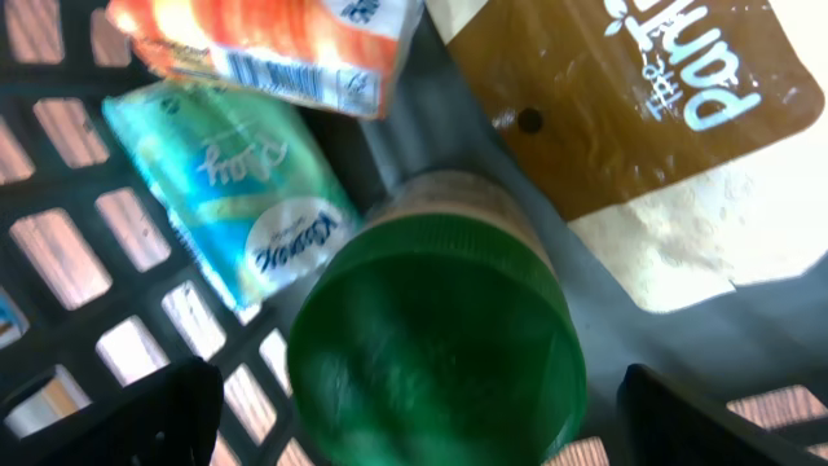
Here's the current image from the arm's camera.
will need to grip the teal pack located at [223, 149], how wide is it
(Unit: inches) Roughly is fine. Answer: Something like 2 inches.
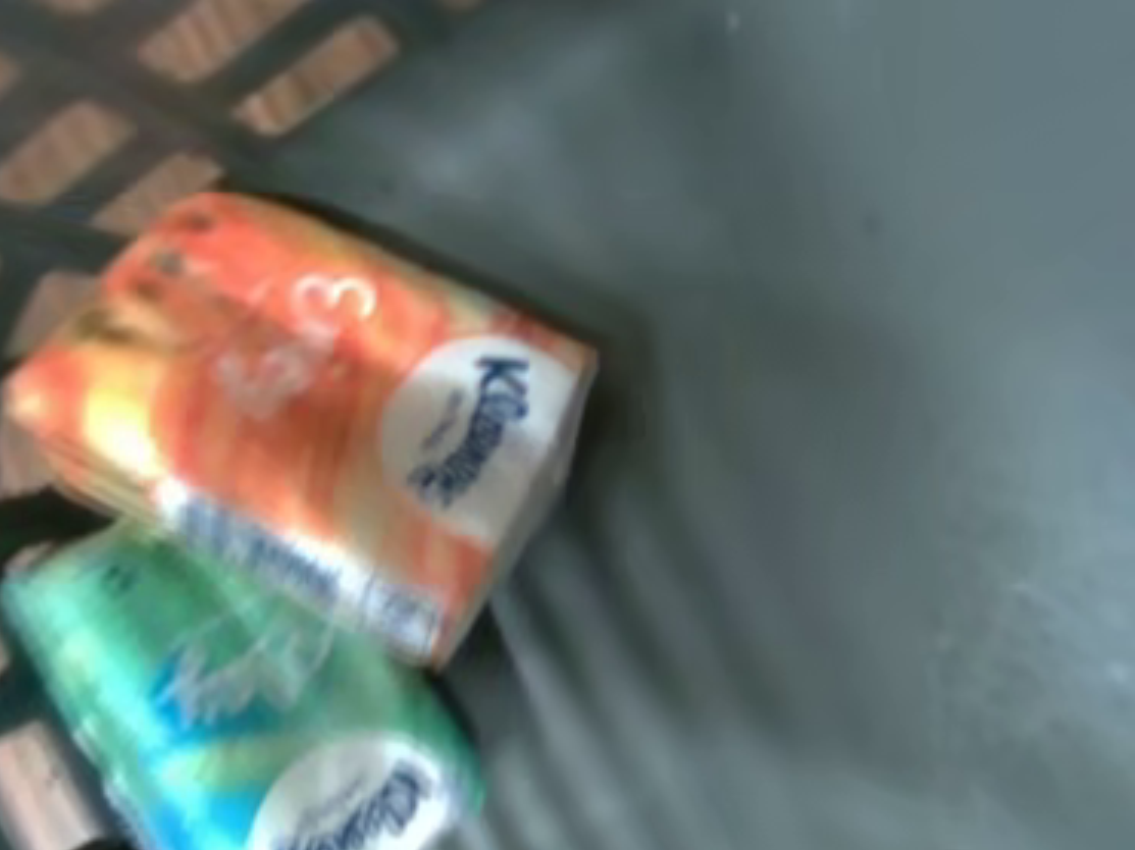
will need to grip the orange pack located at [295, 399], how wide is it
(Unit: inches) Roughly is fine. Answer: Something like 3 inches.
